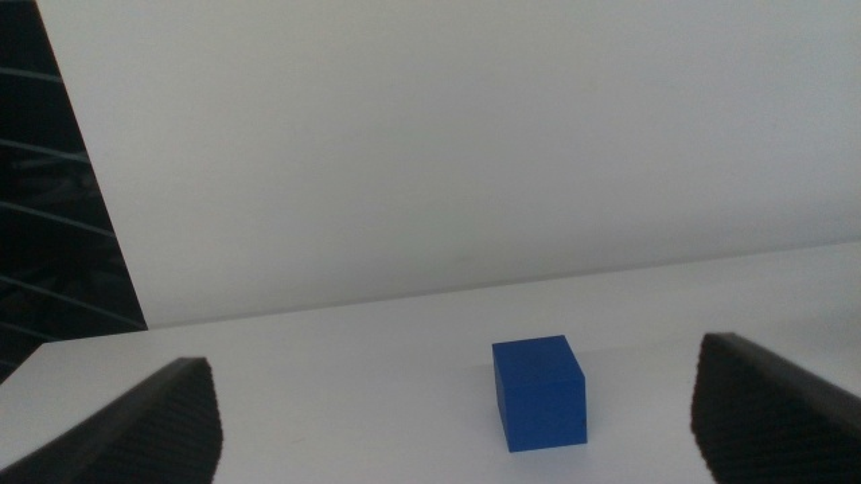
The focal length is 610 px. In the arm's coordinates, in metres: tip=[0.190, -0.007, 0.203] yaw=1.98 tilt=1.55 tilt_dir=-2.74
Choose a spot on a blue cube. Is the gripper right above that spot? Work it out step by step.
Blue cube: at (540, 391)
Where the gripper would land: below the picture
Error right in the picture ≈ 0.050 m
Error up in the picture ≈ 0.206 m
Picture right, in the arm's axes = (cos(yaw), sin(yaw)) = (cos(1.98), sin(1.98)) = (-0.398, 0.917)
Picture up, in the arm's axes = (-sin(yaw), cos(yaw)) = (-0.917, -0.398)
Move = error right × picture right + error up × picture up = 0.050 × (-0.398, 0.917) + 0.206 × (-0.917, -0.398) = (-0.209, -0.036) m
Goal = tip + move = (0.190, -0.007) + (-0.209, -0.036) = (-0.019, -0.043) m
Length of the move = √((-0.209)² + (-0.036)²) = 0.212 m
Lined up (within 0.02 m)? 0.212 ≥ 0.02, so no
